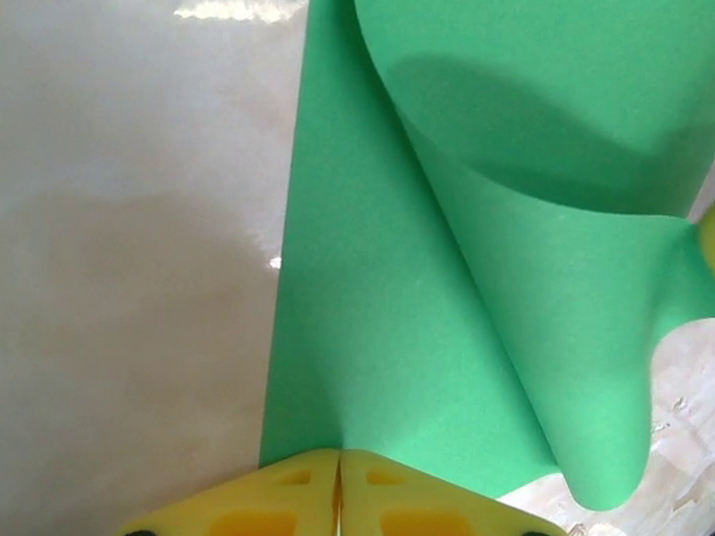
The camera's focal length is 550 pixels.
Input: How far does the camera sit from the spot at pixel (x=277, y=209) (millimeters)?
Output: 66 millimeters
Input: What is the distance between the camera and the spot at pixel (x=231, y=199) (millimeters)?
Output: 62 millimeters
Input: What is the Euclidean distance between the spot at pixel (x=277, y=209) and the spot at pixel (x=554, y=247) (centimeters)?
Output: 3.8 centimeters
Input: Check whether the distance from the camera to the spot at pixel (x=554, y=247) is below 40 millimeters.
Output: No
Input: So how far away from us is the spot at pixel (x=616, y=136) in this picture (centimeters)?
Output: 9.4 centimeters
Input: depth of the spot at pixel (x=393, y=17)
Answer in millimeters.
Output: 62 millimeters
